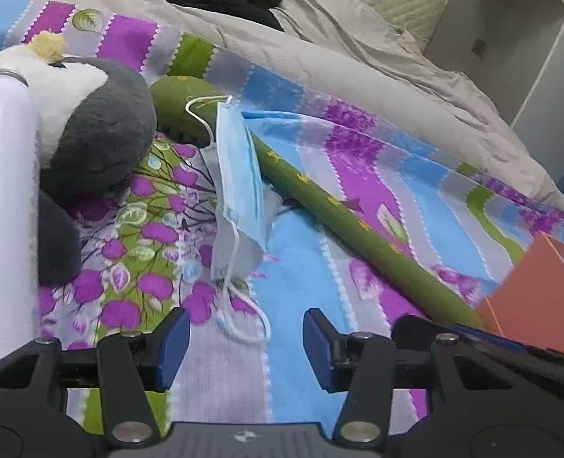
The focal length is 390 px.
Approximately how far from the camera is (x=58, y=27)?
1.249 feet

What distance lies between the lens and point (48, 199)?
0.682 ft

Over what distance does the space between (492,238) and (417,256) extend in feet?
0.623

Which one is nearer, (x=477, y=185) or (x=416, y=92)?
(x=477, y=185)

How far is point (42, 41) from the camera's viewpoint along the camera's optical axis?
213 mm

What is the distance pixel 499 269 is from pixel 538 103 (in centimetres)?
169.5

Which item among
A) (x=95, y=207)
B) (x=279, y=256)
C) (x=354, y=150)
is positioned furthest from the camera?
(x=354, y=150)

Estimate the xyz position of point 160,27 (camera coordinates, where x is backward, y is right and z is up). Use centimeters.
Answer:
(-43.0, -15.1, 25.9)

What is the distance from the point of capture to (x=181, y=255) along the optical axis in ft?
0.878

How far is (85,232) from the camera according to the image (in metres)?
0.245

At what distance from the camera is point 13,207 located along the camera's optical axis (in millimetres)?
143

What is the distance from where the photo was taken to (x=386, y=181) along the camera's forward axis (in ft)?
1.608

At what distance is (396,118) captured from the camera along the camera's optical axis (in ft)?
1.809

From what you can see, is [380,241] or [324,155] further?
[324,155]

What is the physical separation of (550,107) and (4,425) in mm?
2258

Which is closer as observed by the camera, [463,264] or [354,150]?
[463,264]

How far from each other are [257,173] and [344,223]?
95mm

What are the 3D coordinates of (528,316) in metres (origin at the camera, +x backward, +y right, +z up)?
(-0.277, 0.213, -0.074)

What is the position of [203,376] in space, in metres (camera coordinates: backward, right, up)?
(-0.207, -0.044, -0.084)

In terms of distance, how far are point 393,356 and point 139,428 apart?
0.210 feet

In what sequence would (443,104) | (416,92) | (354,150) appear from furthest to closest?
(443,104)
(416,92)
(354,150)

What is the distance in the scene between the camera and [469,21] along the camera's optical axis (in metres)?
1.706

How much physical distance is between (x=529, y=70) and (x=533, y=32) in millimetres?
215
